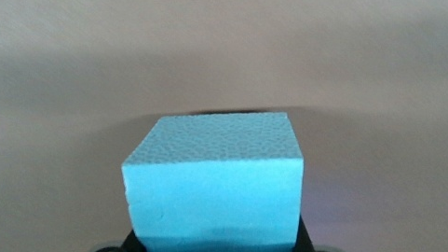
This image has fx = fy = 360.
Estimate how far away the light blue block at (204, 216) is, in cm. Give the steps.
Real size ≈ 5.8 cm
Endpoints: (132, 218), (299, 214)
Size in the image = √((299 - 132)² + (218 - 214)²) = 167 px
Distance from the camera = focal length × real size / size in the image = 360 × 5.8 / 167 = 12.5 cm
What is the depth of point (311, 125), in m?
0.192
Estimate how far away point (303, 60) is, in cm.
18.4
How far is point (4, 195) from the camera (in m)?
0.202
